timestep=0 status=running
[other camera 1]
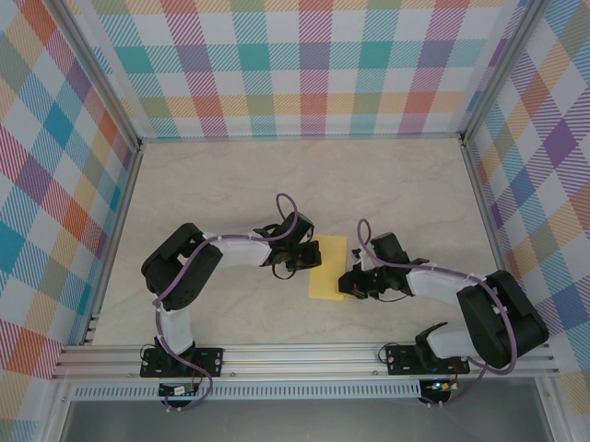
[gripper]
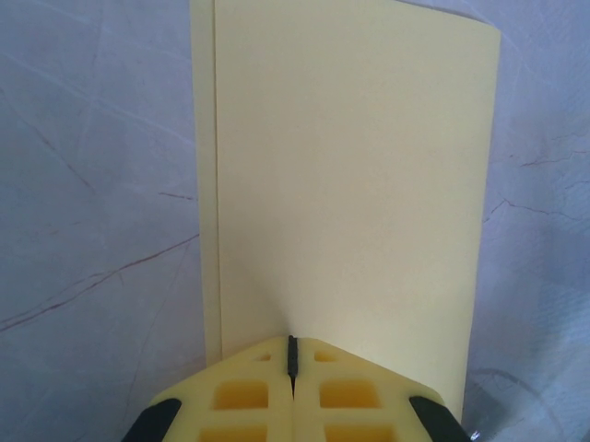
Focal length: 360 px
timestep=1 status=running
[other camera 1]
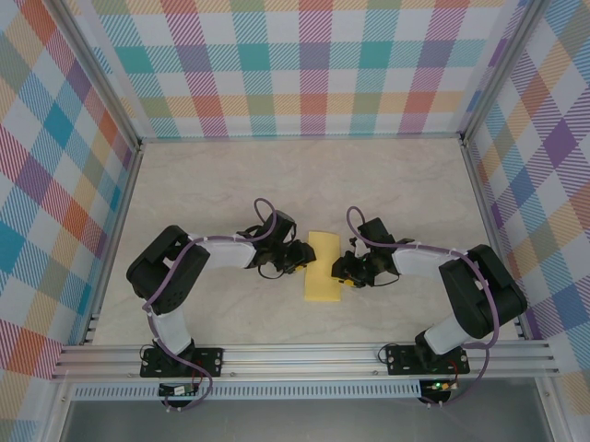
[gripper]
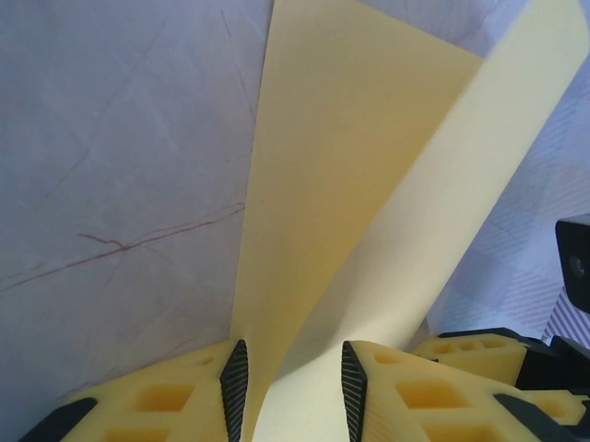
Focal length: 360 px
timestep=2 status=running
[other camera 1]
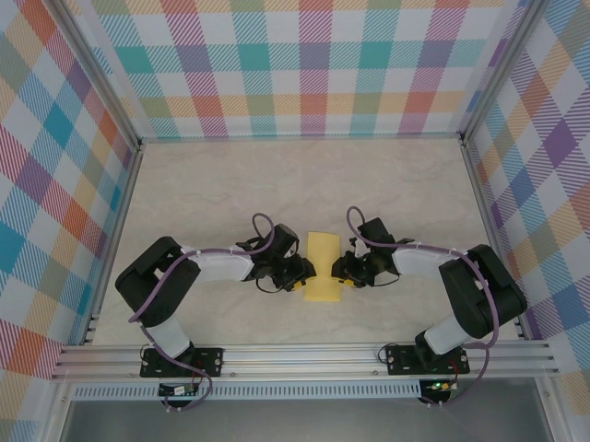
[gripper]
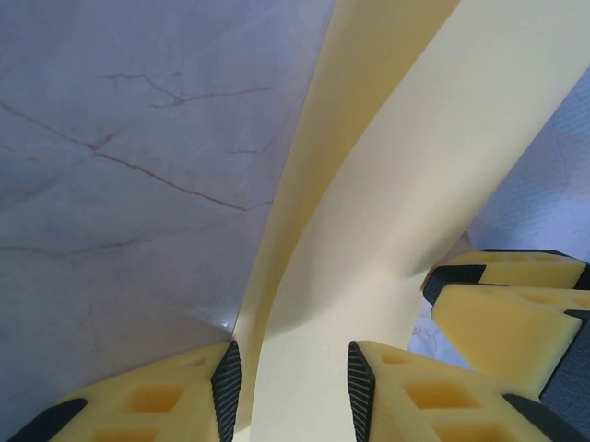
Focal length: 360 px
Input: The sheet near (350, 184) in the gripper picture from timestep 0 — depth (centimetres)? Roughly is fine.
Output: Roughly 10 cm
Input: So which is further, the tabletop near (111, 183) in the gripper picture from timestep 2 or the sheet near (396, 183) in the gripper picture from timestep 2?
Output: The sheet
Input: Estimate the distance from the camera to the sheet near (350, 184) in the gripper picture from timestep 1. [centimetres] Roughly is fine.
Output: Roughly 10 cm
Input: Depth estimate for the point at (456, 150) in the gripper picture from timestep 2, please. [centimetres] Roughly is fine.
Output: Roughly 11 cm
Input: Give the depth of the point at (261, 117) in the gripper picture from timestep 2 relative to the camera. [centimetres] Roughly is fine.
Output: Roughly 7 cm
